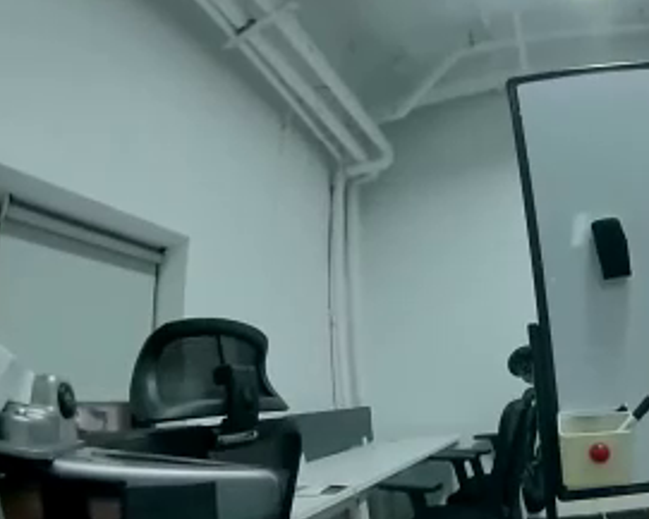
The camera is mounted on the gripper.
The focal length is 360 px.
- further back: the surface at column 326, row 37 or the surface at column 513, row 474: The surface at column 326, row 37.
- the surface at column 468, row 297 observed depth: 7.9 ft.
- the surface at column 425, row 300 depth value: 8.4 ft.
